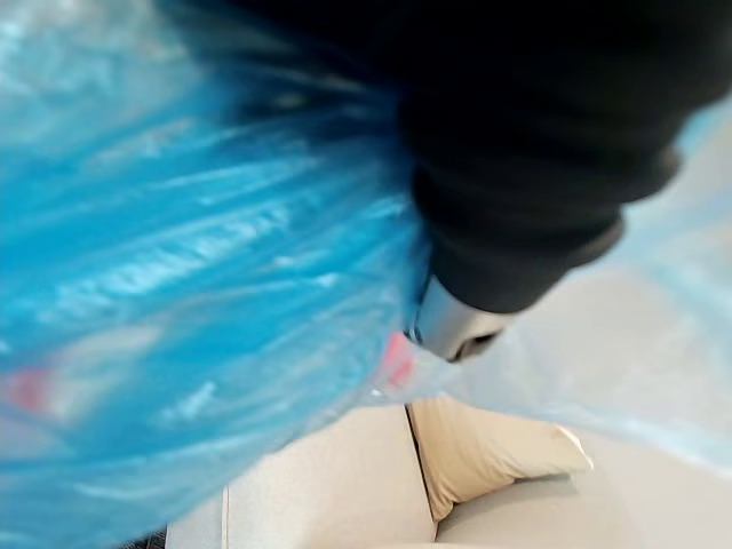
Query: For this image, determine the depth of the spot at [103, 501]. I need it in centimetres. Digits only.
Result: 7.5
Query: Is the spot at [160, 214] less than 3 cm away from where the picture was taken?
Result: no
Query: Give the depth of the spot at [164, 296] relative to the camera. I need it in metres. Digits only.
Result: 0.065
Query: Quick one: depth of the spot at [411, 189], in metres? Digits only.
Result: 0.083
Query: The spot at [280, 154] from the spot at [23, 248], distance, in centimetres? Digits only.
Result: 4.4
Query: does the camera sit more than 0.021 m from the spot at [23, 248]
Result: yes
